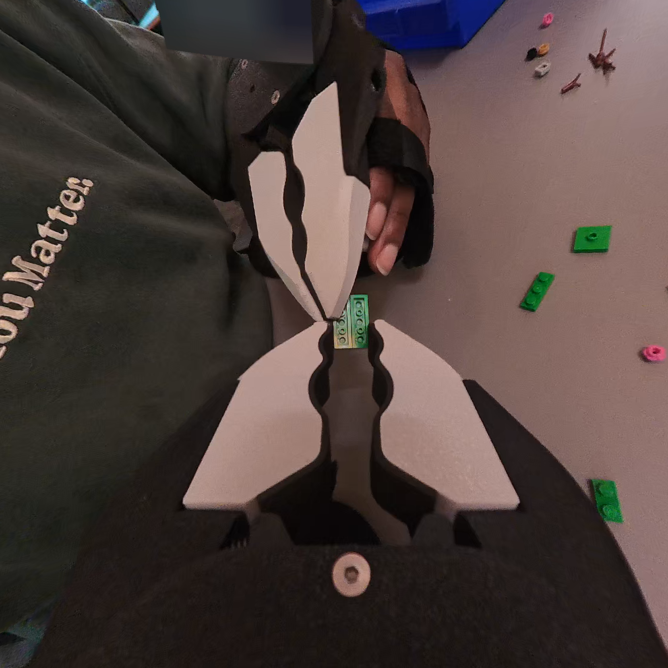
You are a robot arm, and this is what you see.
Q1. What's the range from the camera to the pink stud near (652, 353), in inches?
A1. The depth is 5.5 inches.

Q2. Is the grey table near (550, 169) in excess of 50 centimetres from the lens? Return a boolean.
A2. False

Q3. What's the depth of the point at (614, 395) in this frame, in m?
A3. The depth is 0.144 metres.

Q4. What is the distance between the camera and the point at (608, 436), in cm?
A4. 13.9 centimetres from the camera.

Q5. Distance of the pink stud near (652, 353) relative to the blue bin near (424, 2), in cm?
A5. Roughly 36.0 centimetres.

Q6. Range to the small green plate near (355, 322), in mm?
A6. 145 millimetres.

